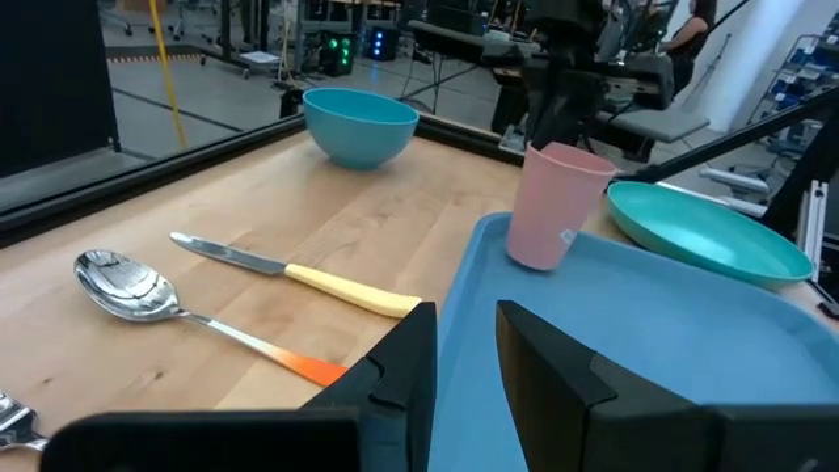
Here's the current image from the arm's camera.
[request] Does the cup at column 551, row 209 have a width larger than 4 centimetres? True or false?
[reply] true
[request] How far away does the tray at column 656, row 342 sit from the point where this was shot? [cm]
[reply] about 37 centimetres
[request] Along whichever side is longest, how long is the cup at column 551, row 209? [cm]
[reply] about 12 centimetres
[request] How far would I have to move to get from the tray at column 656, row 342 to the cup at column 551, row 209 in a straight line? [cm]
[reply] about 15 centimetres
